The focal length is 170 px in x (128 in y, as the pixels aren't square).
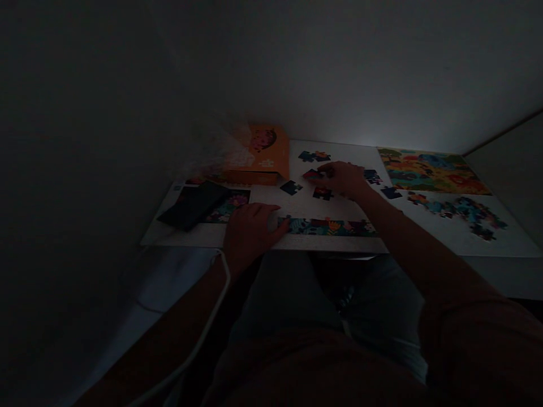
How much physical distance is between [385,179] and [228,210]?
0.435m

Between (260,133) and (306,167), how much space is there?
167mm

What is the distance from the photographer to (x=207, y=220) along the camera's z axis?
0.375 metres

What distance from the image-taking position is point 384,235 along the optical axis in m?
0.312

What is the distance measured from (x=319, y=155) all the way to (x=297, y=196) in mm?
205

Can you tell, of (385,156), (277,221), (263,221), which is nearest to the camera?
(263,221)

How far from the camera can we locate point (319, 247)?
0.355 metres

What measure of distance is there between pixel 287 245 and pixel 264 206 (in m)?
0.114

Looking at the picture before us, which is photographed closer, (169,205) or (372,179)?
(169,205)

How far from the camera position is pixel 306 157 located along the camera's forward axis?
0.501 m

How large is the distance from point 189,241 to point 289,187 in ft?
0.860

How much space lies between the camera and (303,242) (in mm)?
357

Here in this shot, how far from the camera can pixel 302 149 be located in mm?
524

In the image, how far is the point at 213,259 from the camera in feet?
1.078

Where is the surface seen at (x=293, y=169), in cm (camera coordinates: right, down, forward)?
(6.0, -12.3, 46.8)

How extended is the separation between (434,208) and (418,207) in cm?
4.3

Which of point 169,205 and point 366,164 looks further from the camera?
point 366,164

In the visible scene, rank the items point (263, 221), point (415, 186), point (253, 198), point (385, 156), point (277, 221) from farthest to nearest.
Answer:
point (385, 156), point (415, 186), point (253, 198), point (277, 221), point (263, 221)

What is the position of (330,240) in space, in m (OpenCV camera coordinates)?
(0.125, 0.104, 0.360)

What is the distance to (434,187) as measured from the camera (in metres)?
0.459

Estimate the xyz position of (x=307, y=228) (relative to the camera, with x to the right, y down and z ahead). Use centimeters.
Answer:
(7.9, 7.1, 37.5)

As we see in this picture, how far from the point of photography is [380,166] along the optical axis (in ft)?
1.621

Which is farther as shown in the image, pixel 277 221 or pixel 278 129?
pixel 278 129
